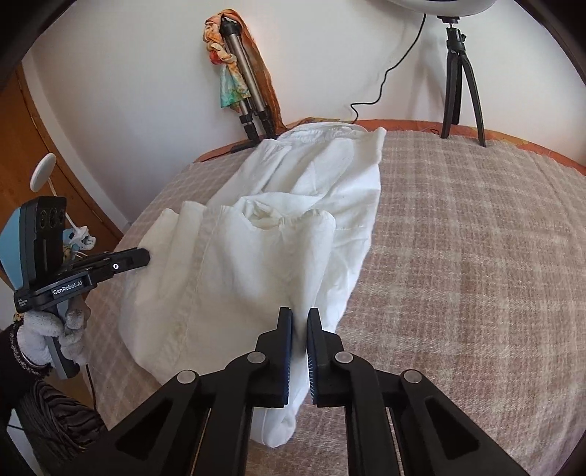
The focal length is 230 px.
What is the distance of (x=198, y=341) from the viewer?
13.1cm

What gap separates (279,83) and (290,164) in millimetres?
249

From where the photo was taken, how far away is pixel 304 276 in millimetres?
122

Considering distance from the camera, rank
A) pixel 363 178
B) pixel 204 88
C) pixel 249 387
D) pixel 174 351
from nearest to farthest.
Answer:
pixel 249 387
pixel 174 351
pixel 363 178
pixel 204 88

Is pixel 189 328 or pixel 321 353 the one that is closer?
pixel 321 353

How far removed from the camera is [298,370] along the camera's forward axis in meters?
0.106

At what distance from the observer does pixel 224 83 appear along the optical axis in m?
0.345

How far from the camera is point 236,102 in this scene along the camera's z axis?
1.291 ft

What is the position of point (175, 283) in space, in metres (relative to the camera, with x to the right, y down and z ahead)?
(-0.096, 0.024, 0.161)

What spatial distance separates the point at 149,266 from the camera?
0.613 feet

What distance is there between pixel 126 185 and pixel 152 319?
3.881ft

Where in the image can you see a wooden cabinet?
(22,147)

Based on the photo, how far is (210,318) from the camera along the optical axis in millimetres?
133

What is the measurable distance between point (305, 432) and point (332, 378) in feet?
0.261

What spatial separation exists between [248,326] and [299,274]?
42 mm

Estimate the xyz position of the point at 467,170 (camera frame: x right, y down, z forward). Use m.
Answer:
(0.220, -0.106, 0.212)

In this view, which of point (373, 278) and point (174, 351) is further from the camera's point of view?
point (373, 278)

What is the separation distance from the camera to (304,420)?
0.113 metres
